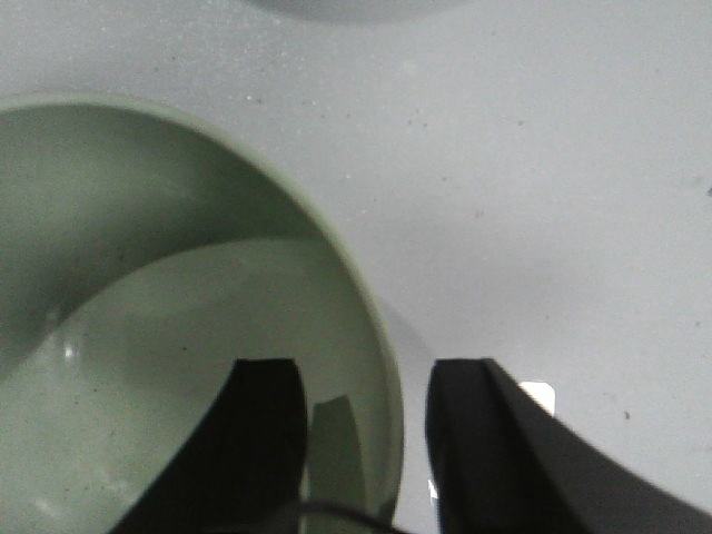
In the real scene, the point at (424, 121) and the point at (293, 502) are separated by 12.1 cm, point to point.
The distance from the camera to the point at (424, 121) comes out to 16.8 cm.
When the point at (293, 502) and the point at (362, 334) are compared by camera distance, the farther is the point at (362, 334).
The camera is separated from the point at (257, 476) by 8.0 cm.
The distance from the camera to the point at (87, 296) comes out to 16.8 cm.
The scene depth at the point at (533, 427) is 8.6 cm.
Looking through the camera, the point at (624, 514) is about 6.6 cm away.
